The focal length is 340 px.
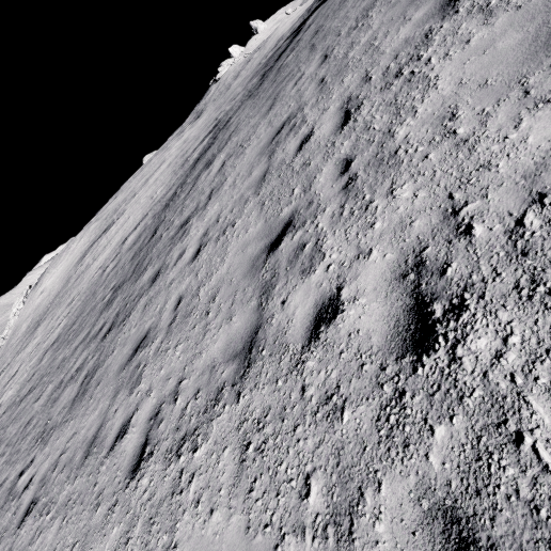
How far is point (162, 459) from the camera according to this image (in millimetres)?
4262

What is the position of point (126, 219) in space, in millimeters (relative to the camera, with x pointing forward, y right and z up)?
(23230, -10129, 3874)

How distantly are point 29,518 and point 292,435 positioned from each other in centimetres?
654

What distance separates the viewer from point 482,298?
7.76 ft

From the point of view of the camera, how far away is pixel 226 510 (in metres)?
3.09

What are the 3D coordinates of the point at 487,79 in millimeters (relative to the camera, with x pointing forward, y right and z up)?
(3453, 2214, 2056)

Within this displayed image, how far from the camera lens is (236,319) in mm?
4730

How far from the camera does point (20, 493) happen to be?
7.65 metres

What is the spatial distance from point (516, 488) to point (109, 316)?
10.9 metres

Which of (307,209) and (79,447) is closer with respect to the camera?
(307,209)

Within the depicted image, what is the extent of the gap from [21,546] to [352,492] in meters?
6.81

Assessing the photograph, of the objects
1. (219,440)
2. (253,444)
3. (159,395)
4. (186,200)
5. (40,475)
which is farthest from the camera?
(186,200)

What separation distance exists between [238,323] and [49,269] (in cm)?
3853

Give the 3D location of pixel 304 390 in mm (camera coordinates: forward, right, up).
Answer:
(3138, 265, -1030)

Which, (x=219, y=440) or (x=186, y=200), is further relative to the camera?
(x=186, y=200)

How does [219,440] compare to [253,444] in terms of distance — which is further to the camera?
[219,440]

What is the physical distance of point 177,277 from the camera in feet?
25.3

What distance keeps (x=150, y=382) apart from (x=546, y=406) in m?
5.37

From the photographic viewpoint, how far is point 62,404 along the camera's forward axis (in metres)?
9.14

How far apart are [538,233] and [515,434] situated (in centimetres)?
132

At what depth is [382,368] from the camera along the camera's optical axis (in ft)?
8.73

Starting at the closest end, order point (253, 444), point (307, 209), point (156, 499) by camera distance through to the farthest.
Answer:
point (253, 444)
point (156, 499)
point (307, 209)

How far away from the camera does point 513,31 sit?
3.54 metres
